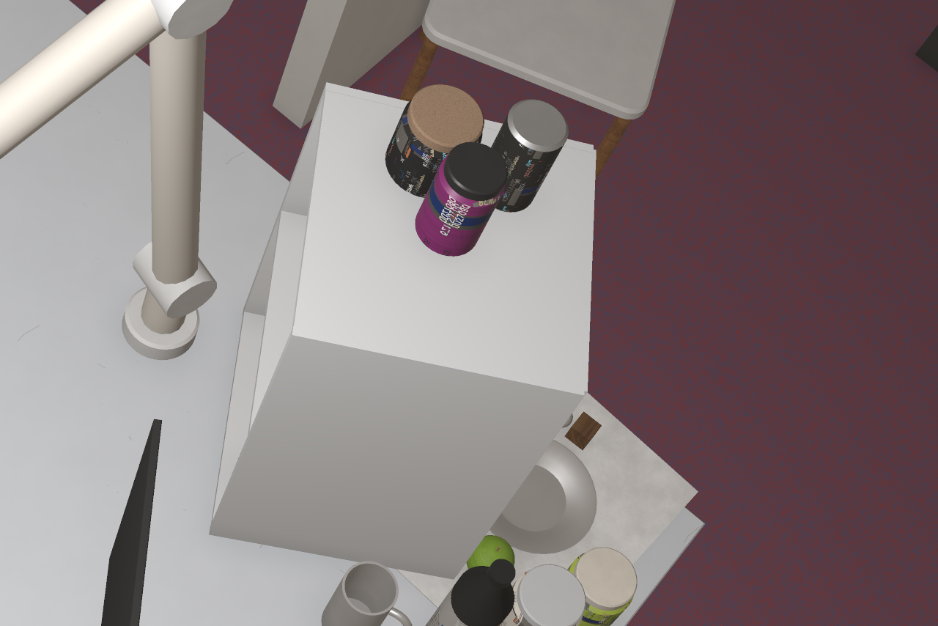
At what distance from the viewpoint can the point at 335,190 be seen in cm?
199.5

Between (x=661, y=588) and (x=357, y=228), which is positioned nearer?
(x=357, y=228)

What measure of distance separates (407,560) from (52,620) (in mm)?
426

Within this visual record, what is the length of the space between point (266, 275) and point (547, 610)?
1.779 ft

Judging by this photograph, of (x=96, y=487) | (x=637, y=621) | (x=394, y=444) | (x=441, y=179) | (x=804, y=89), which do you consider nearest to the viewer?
(x=441, y=179)

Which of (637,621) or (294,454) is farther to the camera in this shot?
(637,621)

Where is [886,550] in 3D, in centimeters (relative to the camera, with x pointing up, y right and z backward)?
(-45.9, 80.9, -369.5)

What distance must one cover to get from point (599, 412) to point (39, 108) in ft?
3.311

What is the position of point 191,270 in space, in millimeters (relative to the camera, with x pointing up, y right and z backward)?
(51, -328, -2254)

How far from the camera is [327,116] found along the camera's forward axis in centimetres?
204.2

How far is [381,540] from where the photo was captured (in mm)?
2271

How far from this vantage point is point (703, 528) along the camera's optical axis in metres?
3.601

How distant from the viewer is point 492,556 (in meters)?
2.321

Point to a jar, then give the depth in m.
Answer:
[547, 598], 2.240 m

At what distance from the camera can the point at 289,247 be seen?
2.230 metres

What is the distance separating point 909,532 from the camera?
12.244 ft

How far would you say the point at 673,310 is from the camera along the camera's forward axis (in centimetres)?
384.4

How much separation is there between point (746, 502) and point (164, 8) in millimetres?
2189
